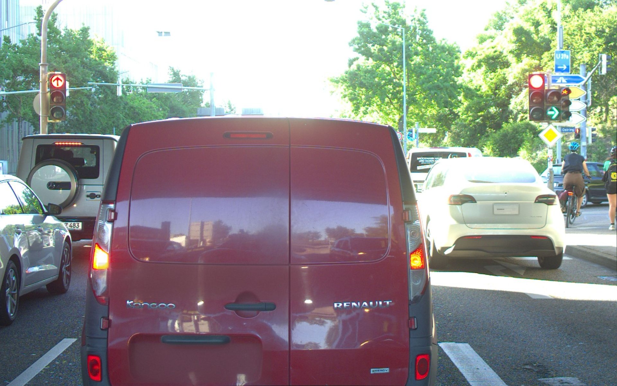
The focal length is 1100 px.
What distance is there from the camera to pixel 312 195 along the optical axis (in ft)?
16.7

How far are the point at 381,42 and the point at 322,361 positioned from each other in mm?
68644

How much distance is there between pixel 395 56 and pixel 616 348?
6392 centimetres

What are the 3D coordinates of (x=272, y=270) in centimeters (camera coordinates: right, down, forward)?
(-16, 37, 507)

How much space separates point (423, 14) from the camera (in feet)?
243

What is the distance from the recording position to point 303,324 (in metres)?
5.10

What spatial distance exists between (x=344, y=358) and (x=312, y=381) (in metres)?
0.18

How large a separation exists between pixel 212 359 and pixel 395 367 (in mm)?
852

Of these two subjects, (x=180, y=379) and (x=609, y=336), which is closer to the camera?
(x=180, y=379)

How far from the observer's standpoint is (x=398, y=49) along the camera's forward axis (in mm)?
72308

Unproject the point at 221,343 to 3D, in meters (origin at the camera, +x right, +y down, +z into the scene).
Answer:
(-0.39, 0.71, 5.09)

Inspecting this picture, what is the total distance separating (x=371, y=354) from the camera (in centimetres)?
509

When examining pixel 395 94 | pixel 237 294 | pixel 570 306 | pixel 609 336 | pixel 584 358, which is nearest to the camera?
pixel 237 294

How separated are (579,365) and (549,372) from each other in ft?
1.16

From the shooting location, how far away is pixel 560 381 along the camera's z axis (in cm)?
800

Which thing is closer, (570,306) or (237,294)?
(237,294)

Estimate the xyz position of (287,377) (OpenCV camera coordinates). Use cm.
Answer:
(-9, 86, 508)

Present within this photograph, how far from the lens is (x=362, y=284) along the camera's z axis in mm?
5122

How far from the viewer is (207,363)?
5.05 m

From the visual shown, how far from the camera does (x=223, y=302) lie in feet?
16.6

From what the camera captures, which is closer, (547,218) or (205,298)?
(205,298)

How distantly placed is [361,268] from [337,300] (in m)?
0.19

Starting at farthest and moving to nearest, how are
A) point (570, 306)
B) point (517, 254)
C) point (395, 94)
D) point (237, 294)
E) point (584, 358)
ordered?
point (395, 94), point (517, 254), point (570, 306), point (584, 358), point (237, 294)
